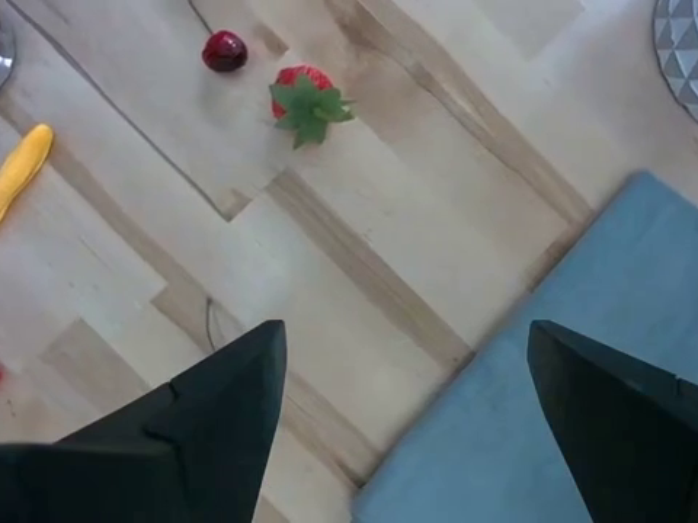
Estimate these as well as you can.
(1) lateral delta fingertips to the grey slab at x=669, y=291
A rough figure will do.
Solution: 142 mm to the right
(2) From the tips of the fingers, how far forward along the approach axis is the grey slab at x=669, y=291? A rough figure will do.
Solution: roughly 127 mm
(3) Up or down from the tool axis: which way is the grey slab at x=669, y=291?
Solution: down
